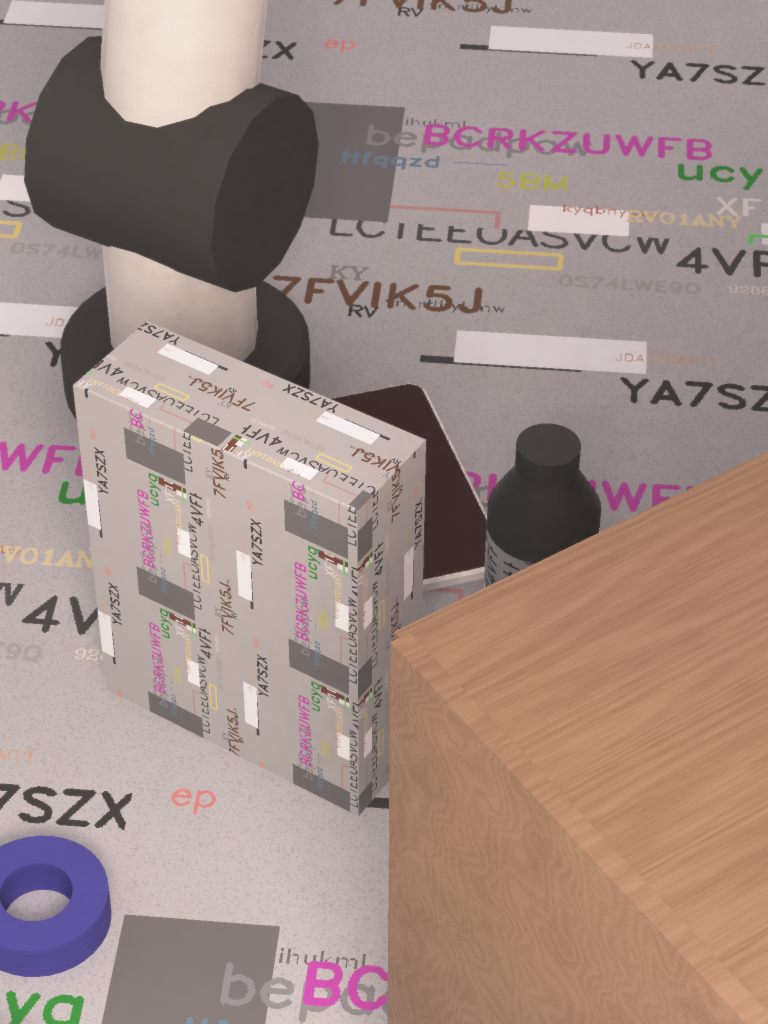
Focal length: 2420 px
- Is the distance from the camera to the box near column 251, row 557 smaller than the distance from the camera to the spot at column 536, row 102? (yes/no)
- Yes
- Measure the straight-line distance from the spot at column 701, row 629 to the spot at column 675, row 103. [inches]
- 33.3 inches
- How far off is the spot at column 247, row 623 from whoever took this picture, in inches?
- 42.4 inches
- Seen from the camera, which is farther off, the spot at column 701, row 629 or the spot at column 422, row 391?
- The spot at column 422, row 391
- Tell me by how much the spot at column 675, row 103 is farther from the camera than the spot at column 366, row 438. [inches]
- 21.0 inches
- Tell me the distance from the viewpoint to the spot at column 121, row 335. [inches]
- 50.8 inches
